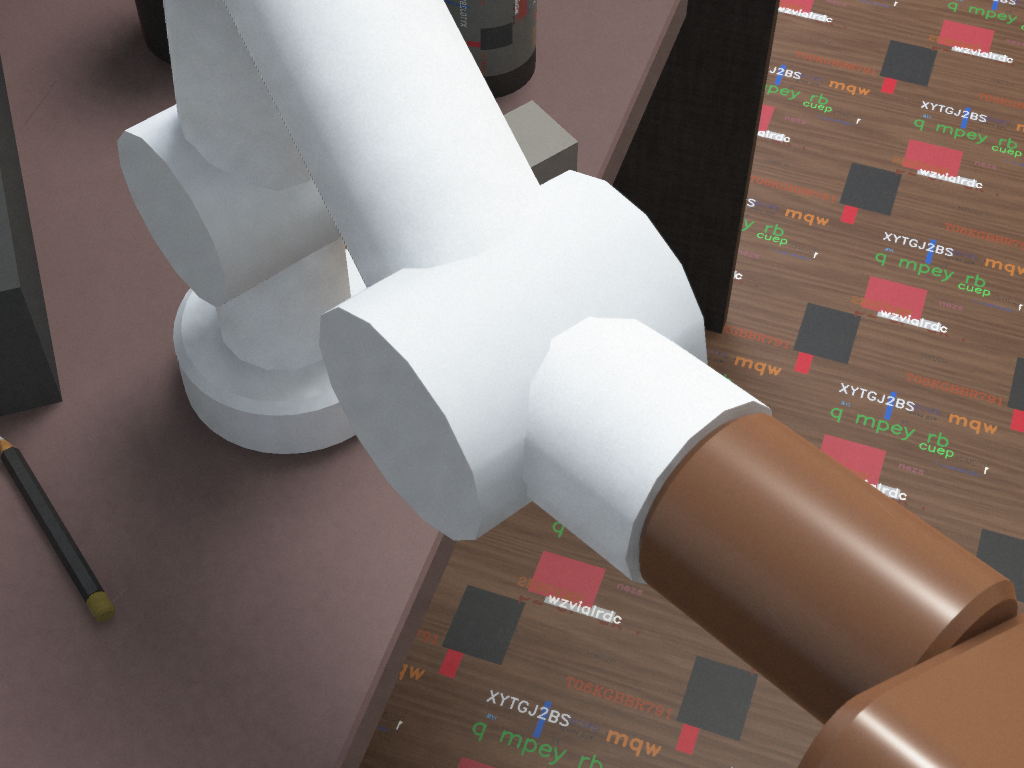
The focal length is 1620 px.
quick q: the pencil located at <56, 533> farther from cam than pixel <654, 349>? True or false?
True.
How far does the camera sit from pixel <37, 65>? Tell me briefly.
82.1 cm.
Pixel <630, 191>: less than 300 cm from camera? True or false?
True.
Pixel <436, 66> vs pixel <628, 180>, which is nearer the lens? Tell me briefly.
Going with pixel <436, 66>.
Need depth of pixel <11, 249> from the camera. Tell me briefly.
I'd estimate 64.5 cm.
